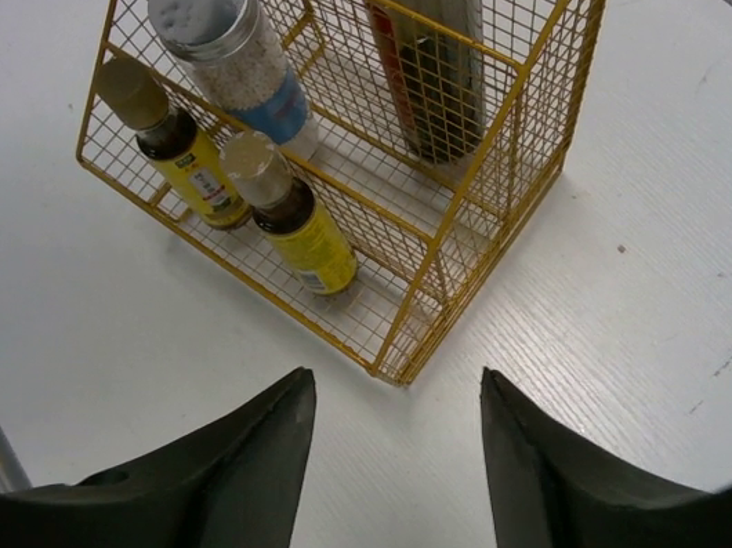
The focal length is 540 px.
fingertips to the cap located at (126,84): 240 millimeters.
